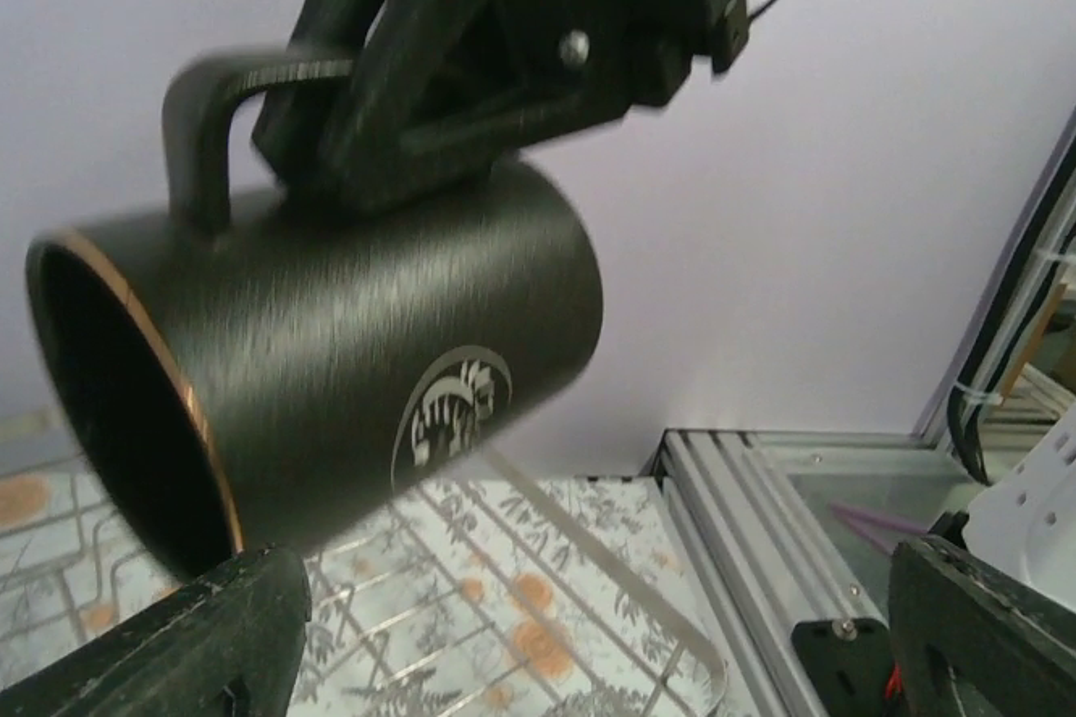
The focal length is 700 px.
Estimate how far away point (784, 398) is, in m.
0.652
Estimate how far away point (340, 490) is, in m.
0.136
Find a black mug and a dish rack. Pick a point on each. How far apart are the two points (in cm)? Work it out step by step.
Black mug: pixel (290, 352), depth: about 12.6 cm
Dish rack: pixel (500, 591), depth: about 44.3 cm
Gap across the image: about 16.3 cm
Depth gap = 44.3 - 12.6 = 31.7 cm
Straight-line distance = sqrt(gap across the image^2 + depth gap^2) = sqrt(16.3^2 + 31.7^2) = 35.6 cm
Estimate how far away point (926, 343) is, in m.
0.661
